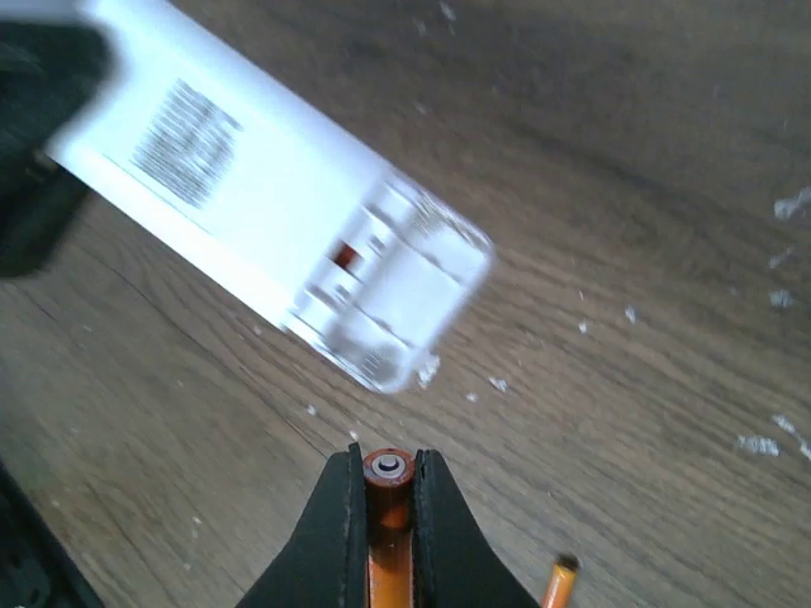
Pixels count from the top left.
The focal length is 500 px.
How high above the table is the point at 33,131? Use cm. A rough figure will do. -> approx. 20 cm
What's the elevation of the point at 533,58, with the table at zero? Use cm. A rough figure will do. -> approx. 0 cm
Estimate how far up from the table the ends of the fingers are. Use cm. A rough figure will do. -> approx. 17 cm
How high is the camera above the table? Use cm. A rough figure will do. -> approx. 27 cm
